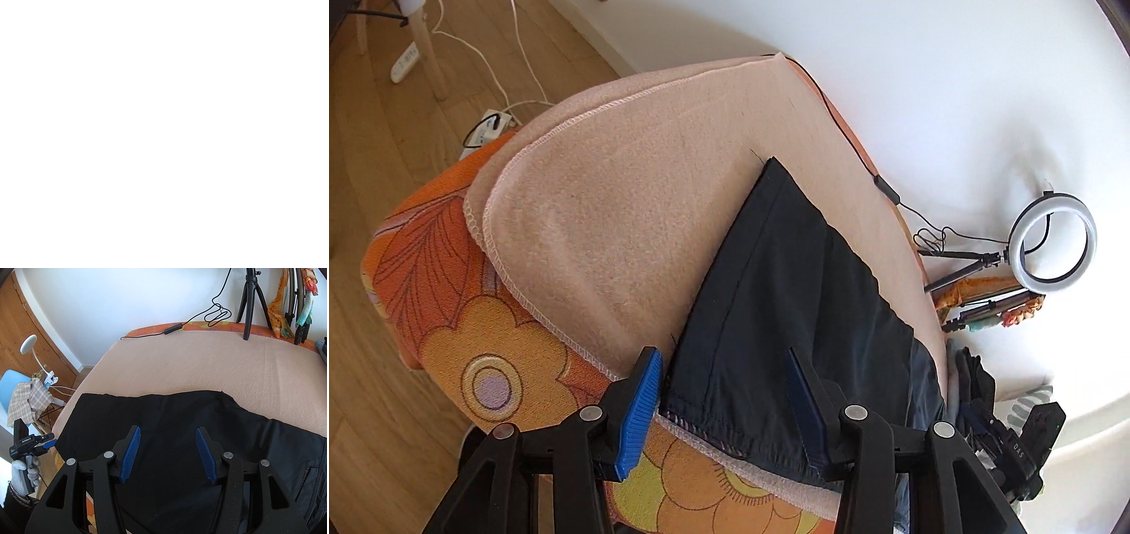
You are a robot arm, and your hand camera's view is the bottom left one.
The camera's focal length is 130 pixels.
Next: depth of the point at (202, 363) minus depth of the point at (261, 443).
(A) 20.9 in
(B) 40.5 in
(C) 10.8 in
(D) 5.5 in
(D) 5.5 in
What depth does the camera see the pants at (166, 415) at?
(A) 8.7 in
(B) 18.3 in
(A) 8.7 in
Which would the camera see as farther away: the point at (95, 465) or the point at (274, 345)?
(A) the point at (95, 465)
(B) the point at (274, 345)
(B) the point at (274, 345)
Which is at a greater distance from the camera, the point at (84, 387) or the point at (168, 478)?
(A) the point at (168, 478)
(B) the point at (84, 387)
(B) the point at (84, 387)
